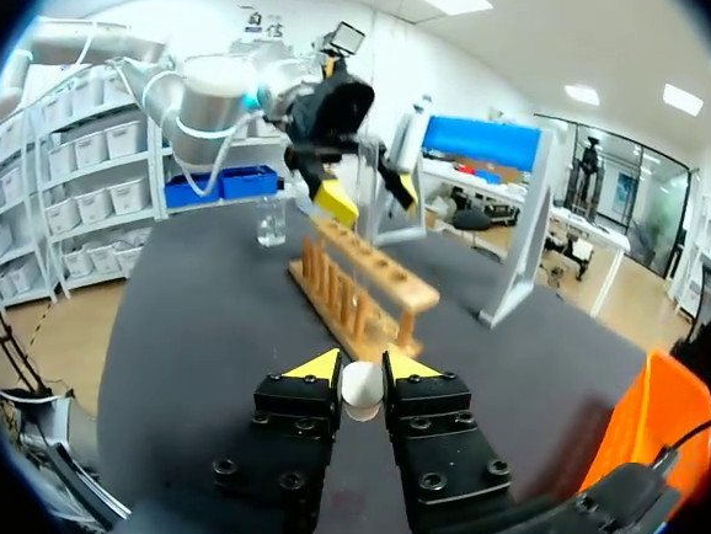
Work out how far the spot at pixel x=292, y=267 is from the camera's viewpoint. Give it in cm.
40.5 centimeters
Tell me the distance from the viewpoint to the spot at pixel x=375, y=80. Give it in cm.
229.3 centimeters
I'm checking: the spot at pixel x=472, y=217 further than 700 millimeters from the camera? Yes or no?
Yes
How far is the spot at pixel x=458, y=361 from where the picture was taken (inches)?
10.4 inches
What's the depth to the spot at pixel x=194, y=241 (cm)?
49.0 centimeters
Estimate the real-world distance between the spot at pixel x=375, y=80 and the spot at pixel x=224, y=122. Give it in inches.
107.6 inches
